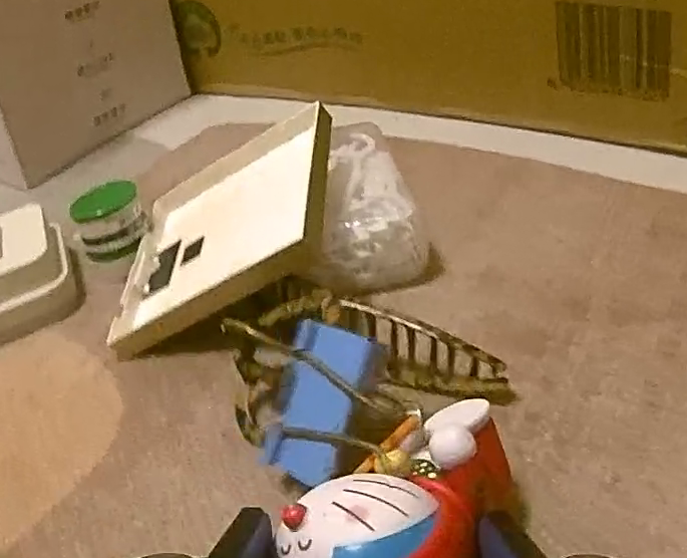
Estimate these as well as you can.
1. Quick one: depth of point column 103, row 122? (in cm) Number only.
42.5
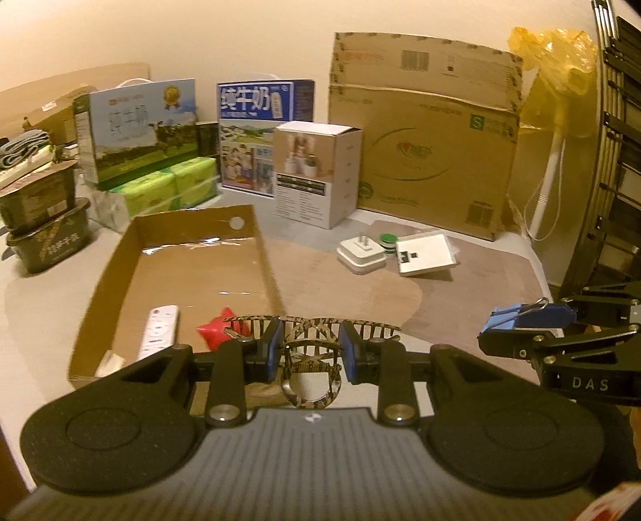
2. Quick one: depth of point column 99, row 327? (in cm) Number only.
26.0
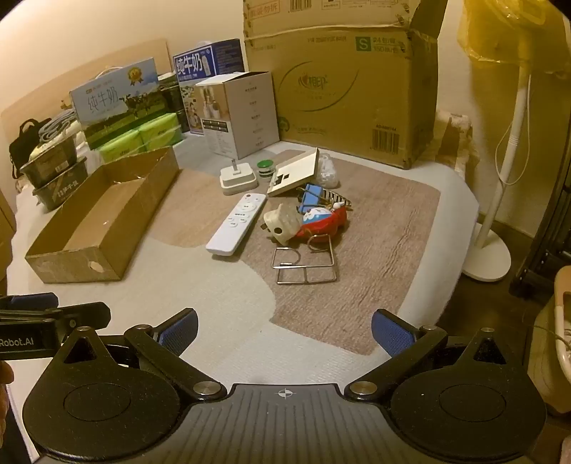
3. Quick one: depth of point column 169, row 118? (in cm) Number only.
67.3
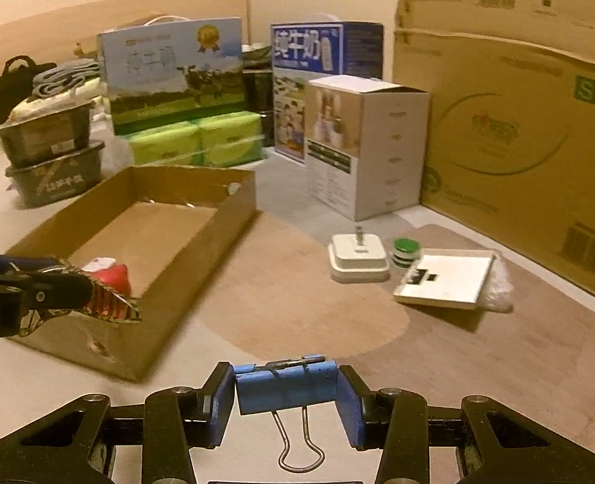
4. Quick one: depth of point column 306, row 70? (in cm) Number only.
66.5
